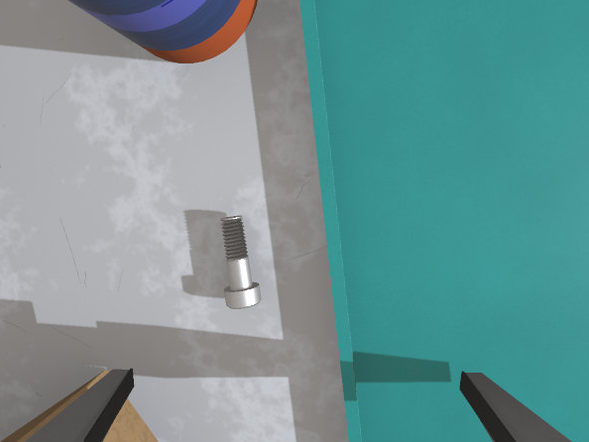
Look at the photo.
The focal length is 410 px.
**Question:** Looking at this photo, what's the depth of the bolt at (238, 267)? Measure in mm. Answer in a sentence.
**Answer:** Looking through the camera, the bolt at (238, 267) is about 137 mm away.

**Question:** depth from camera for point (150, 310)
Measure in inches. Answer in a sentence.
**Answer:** Relative to the camera, point (150, 310) sits at a depth of 6.0 in.

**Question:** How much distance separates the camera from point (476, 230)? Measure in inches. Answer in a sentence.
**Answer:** The estimated depth of point (476, 230) from the camera is 5.2 in.

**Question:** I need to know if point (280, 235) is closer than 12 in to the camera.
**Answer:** yes

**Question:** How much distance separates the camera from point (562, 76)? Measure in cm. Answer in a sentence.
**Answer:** The estimated depth of point (562, 76) from the camera is 12.5 cm.

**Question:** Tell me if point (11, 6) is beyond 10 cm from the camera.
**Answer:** yes

